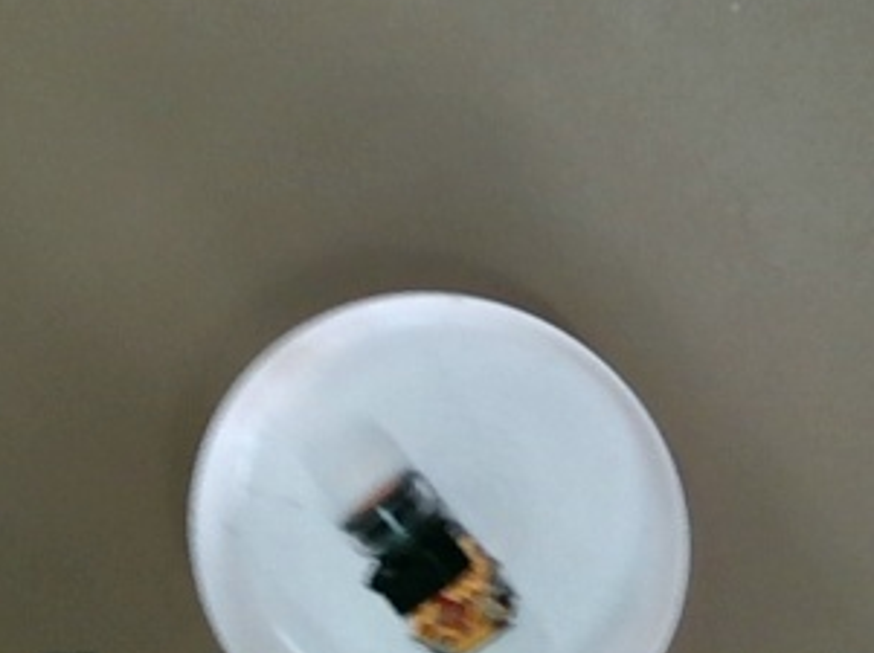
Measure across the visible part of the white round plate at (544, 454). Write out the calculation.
True size ≈ 18.7 cm
Edges: (190, 535), (686, 535)
Size in the image = 686 - 190 = 496 px
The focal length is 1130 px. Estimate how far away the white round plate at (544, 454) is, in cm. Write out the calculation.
Depth = focal length · true size / size in the image = 1130 · 18.7 / 496 = 42.6 cm
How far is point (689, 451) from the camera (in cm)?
42.3
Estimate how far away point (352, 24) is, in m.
0.419
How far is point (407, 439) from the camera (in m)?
0.428
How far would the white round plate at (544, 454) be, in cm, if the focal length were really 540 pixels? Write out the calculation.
Depth = focal length · true size / size in the image = 540 · 18.7 / 496 = 20.4 cm
